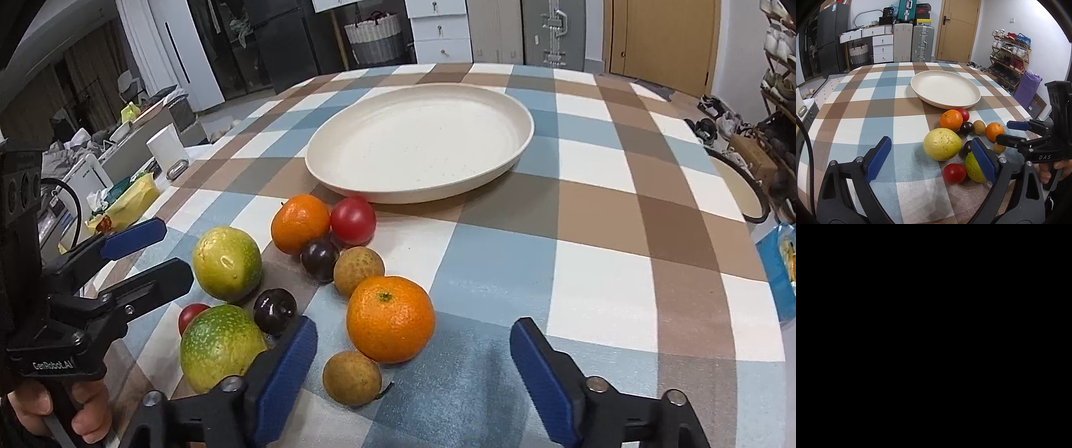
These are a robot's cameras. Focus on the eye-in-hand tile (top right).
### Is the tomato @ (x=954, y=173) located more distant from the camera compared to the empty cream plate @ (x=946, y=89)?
no

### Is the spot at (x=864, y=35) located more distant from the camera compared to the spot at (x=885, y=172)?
yes

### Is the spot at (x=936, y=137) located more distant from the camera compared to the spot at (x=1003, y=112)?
no

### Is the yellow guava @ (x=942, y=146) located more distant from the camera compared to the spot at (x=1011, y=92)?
no

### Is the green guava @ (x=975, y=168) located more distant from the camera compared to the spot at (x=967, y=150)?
no

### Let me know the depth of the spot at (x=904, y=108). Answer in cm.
23.8

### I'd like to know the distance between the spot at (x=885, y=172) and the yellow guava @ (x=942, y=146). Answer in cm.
9.4

